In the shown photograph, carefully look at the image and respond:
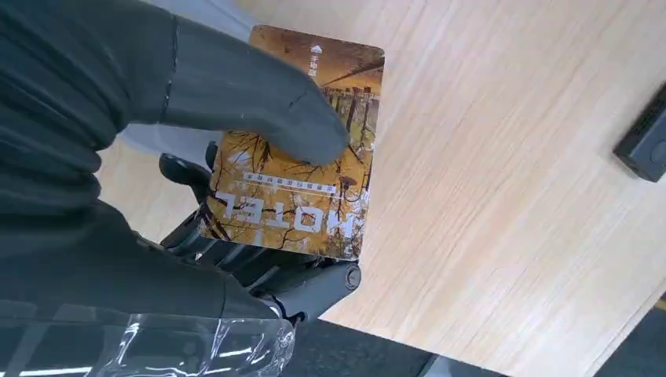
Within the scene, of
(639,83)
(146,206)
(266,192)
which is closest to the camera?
(266,192)

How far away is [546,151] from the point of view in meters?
0.27

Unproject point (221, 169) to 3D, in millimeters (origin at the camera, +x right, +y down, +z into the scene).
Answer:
(-38, -7, 113)

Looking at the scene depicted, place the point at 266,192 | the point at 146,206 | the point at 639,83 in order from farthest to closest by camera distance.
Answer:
the point at 639,83
the point at 146,206
the point at 266,192

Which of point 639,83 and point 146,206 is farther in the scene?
point 639,83

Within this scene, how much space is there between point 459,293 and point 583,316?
17.7 cm

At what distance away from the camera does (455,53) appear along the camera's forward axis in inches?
8.76

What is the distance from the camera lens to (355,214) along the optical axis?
11.8 cm

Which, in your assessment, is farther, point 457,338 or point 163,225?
point 457,338

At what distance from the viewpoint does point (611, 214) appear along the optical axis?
32.1cm

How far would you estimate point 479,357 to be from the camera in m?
0.34

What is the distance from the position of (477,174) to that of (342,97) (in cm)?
18.0

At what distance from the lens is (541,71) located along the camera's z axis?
0.805 feet

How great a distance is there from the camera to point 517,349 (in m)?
0.35

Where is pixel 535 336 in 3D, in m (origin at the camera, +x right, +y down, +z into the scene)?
(0.211, 0.153, 0.353)

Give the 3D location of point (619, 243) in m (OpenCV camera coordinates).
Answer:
(0.288, 0.053, 0.339)

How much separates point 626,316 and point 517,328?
6.22 inches

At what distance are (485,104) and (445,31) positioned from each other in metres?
0.06

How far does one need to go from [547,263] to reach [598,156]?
4.17 inches

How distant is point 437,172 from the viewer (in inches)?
9.87

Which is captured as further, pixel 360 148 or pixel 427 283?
pixel 427 283

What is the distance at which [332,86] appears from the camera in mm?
120

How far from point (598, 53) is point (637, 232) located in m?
0.20
